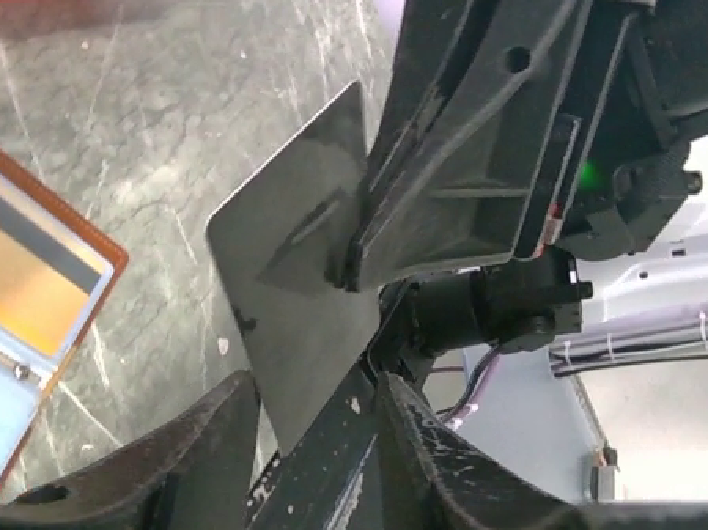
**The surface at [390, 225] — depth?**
160 millimeters

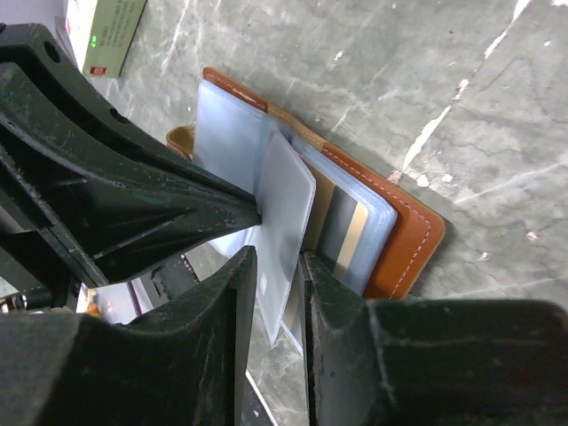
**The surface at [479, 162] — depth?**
104 millimeters

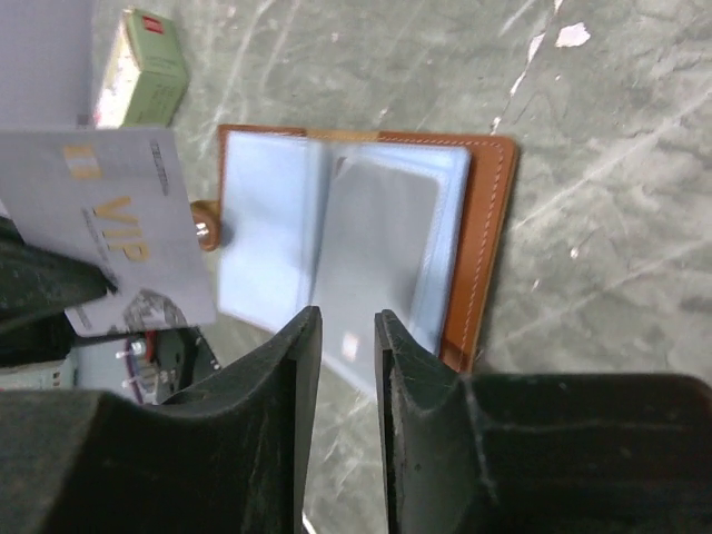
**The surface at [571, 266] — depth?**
126 millimeters

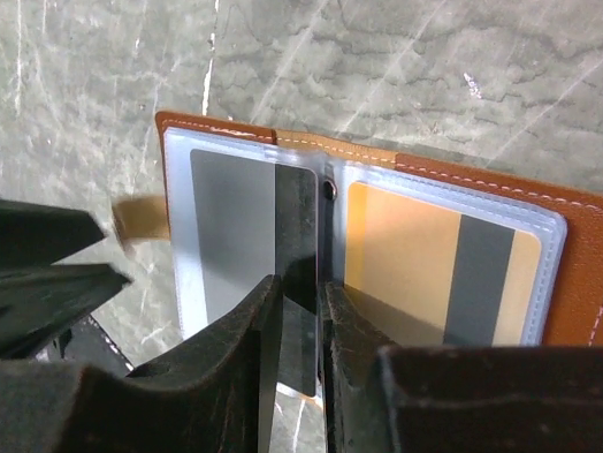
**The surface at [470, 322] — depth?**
112 millimeters

